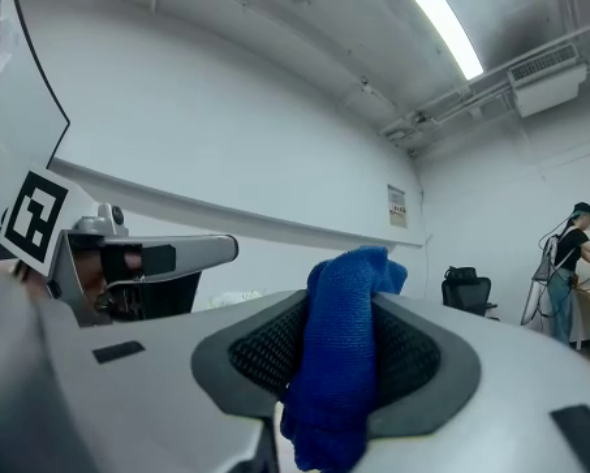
Please report the distance between the lens and pixel (235, 291). (in centimetres)

143 cm

Please report the distance between the lens and pixel (341, 28). (in centimetres)

111 cm

whats closer to the camera pixel (164, 228) or pixel (438, 153)

Pixel (164, 228)

For this image, determine the depth of pixel (228, 106). (in centimetres)

132 cm

